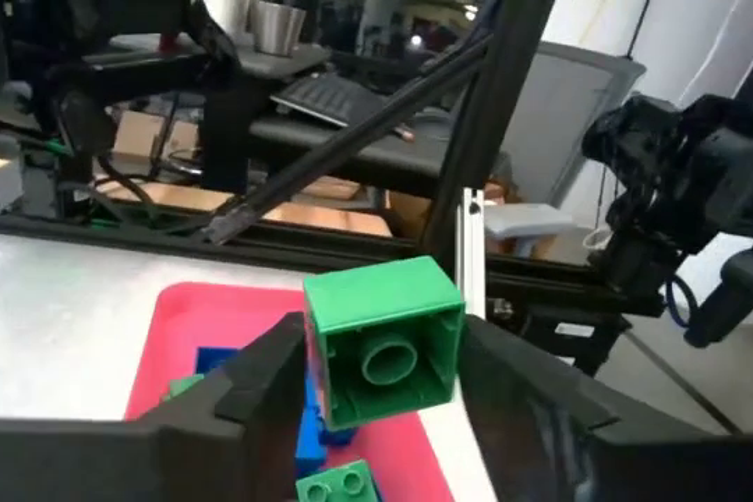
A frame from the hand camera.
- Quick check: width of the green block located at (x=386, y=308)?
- 3.1 cm
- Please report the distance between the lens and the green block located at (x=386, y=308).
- 9.4 cm
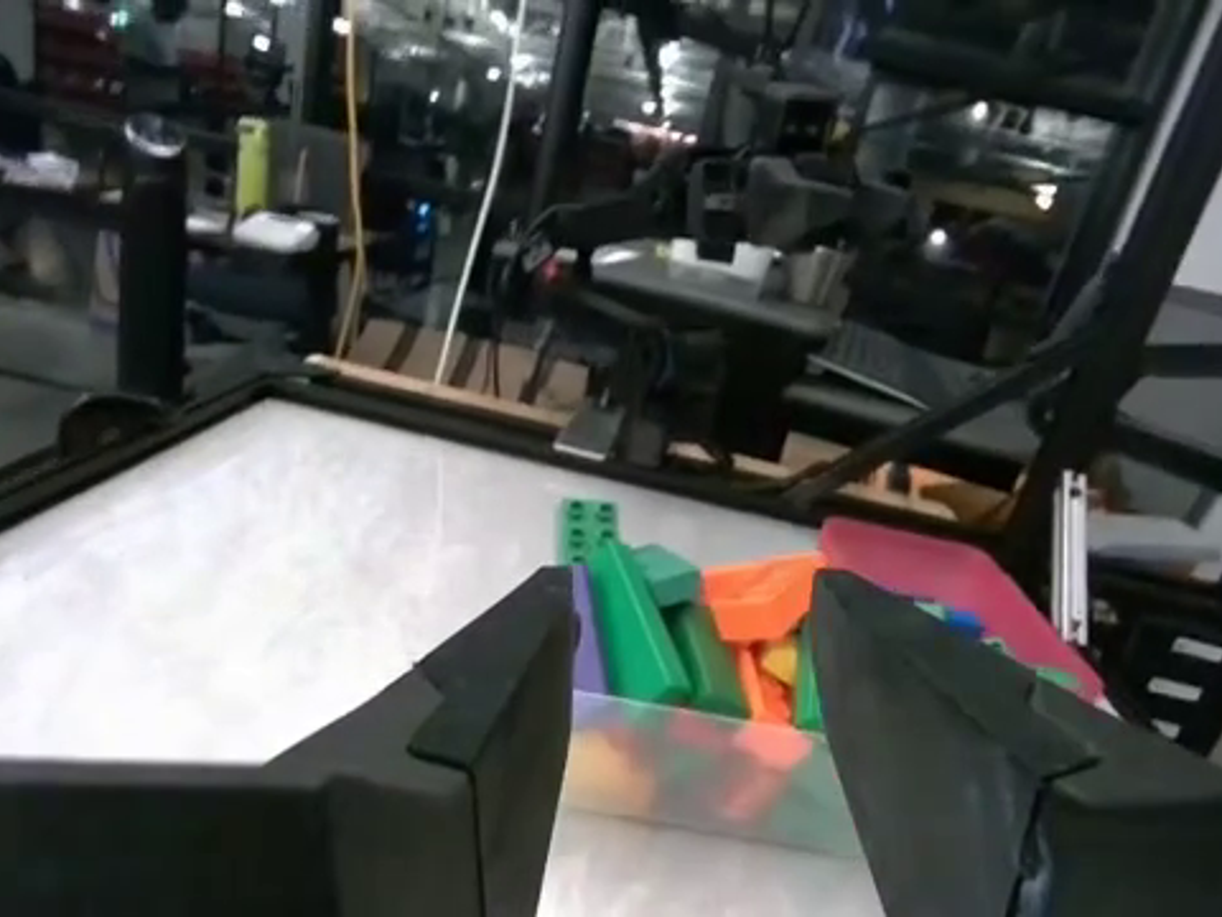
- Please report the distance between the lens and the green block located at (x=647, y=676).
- 35.7 cm
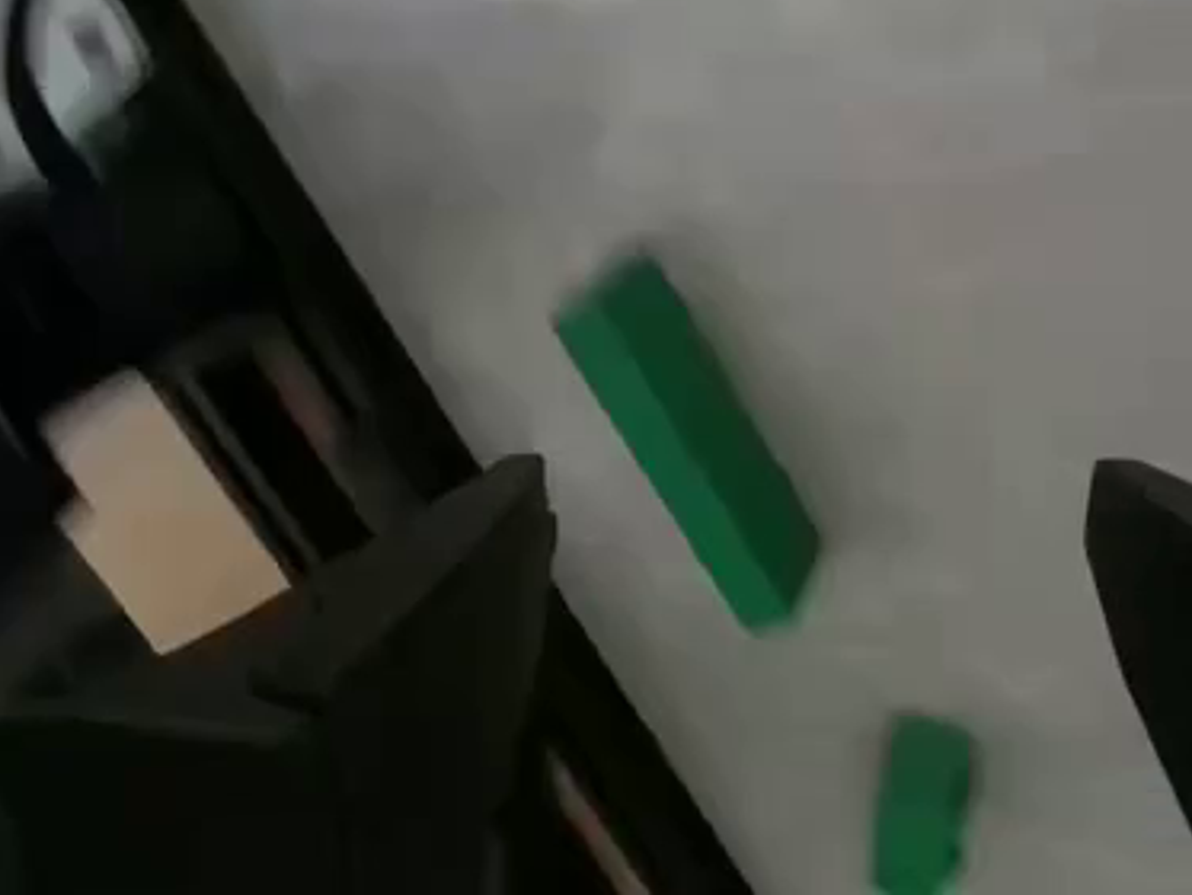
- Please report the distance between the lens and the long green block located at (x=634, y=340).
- 23.1 cm
